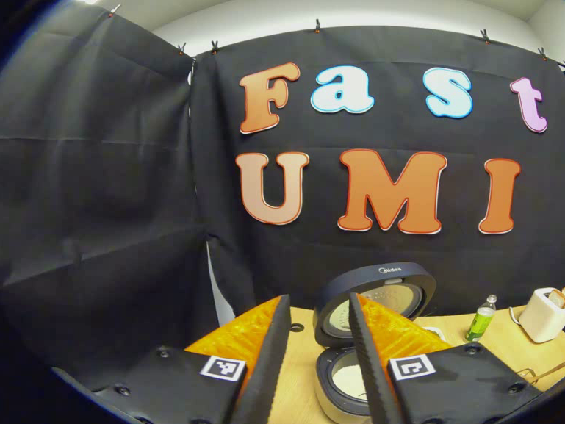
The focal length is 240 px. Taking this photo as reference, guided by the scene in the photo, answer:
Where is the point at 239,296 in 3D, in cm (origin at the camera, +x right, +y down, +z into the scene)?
(-24.6, 52.1, 119.5)

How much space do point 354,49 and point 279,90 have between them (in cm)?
37.7

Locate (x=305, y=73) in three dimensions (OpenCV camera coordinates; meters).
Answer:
(0.074, -0.644, 0.806)

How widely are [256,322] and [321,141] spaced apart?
81.1 centimetres

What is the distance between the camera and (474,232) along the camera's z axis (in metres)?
0.65

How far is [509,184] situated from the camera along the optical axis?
0.55 meters

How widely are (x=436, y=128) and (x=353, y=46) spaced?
516mm

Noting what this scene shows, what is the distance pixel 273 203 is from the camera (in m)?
0.96

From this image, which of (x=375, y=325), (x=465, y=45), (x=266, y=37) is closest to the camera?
(x=375, y=325)

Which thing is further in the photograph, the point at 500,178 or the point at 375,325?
the point at 500,178

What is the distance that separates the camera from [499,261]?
0.61 meters

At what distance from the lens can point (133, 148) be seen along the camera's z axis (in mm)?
740

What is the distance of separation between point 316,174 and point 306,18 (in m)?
0.90

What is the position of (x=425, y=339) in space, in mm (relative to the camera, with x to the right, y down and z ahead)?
(64, 70, 80)

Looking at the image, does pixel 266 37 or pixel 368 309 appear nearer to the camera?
pixel 368 309

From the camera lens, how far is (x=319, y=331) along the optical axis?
15.62 inches

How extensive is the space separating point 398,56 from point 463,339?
4.004 feet

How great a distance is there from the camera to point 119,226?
68.4 centimetres

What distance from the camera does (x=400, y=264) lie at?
348 millimetres

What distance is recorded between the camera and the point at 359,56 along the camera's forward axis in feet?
2.32

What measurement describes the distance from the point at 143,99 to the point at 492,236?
151.9 centimetres

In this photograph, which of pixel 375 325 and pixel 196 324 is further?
pixel 196 324

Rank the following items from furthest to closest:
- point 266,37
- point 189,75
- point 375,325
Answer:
1. point 189,75
2. point 266,37
3. point 375,325
